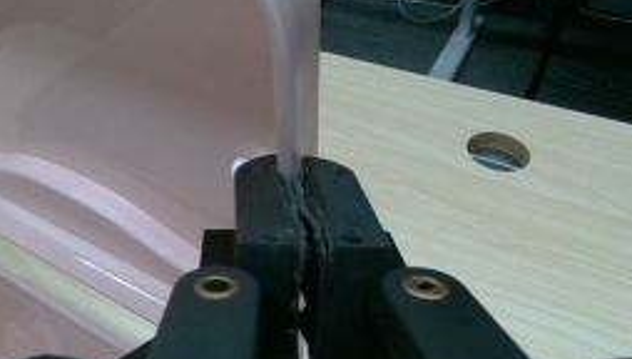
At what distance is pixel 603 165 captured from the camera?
0.464 metres

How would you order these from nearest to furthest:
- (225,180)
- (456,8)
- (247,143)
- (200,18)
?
(200,18) → (247,143) → (225,180) → (456,8)

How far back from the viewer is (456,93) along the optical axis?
1.739ft

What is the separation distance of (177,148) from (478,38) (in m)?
1.788

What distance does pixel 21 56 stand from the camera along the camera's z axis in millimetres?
175

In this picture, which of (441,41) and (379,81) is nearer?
(379,81)

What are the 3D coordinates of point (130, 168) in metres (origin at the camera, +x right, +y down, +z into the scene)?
(-0.066, -0.004, 0.184)

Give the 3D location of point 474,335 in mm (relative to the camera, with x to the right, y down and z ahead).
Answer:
(17, 17, 63)

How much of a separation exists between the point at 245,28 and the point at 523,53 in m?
1.795

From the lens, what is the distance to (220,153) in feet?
0.516

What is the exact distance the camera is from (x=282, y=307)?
0.253ft

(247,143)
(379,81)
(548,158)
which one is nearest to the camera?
(247,143)

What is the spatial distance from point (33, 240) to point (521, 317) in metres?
0.290

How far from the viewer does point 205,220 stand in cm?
17.9

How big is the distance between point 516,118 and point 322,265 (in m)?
0.466

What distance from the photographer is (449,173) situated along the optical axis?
45.1cm

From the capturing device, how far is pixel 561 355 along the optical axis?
34.2cm

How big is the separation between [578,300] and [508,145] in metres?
0.158

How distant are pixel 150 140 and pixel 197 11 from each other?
0.065 m

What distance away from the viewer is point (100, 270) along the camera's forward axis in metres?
0.206

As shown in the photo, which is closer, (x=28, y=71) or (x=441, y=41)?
(x=28, y=71)

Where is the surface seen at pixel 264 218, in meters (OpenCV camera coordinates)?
(-0.008, 0.006, 0.082)

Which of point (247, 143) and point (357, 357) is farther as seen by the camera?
point (247, 143)
